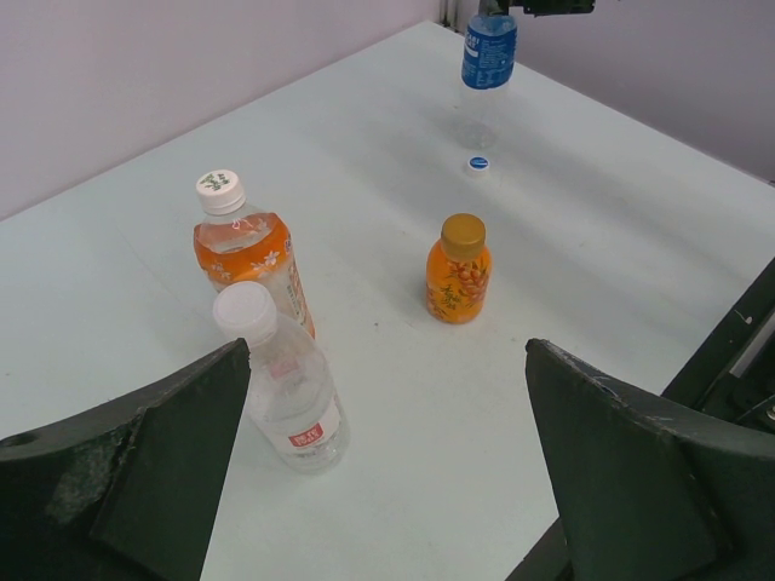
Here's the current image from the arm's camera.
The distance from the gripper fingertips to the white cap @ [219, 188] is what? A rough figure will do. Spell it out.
twenty-two centimetres
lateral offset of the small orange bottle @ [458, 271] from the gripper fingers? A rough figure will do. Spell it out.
right six centimetres
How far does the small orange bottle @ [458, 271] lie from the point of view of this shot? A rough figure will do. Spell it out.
forty-four centimetres
